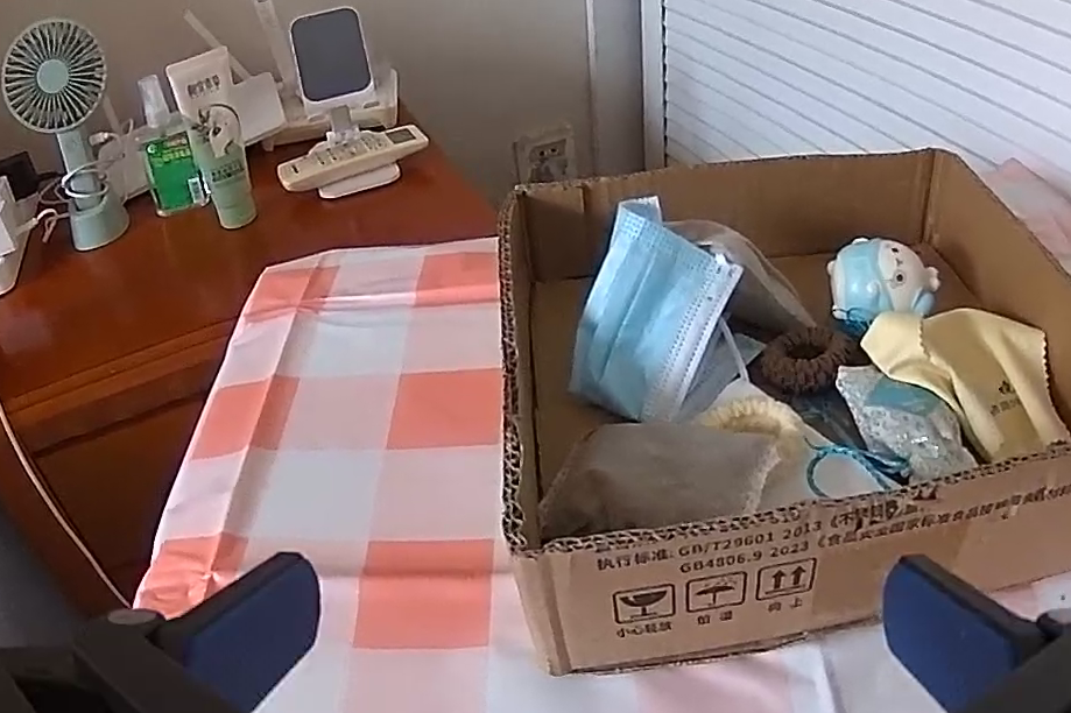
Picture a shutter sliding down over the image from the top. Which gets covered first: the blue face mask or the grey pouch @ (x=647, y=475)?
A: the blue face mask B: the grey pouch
A
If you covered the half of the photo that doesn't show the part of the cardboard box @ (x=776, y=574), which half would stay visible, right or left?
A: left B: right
B
